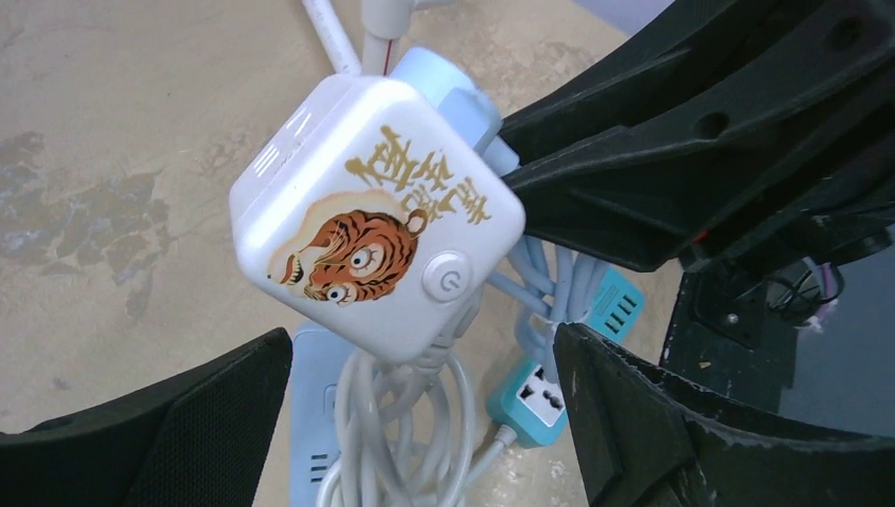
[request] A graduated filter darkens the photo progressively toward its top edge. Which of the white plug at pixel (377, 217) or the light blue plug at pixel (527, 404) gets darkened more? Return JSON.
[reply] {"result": "the white plug"}
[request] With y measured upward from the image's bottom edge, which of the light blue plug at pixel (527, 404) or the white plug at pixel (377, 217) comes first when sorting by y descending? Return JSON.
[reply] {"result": "the white plug"}
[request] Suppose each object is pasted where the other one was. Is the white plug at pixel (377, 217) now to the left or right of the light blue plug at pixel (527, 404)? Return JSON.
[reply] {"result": "right"}
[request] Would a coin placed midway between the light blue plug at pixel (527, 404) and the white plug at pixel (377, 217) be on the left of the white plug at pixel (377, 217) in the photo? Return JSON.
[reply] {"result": "no"}
